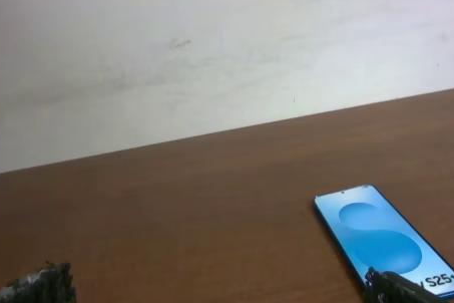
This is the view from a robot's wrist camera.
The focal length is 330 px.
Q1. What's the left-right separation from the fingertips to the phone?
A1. right by 5.8 in

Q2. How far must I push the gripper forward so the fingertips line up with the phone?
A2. 7.0 in

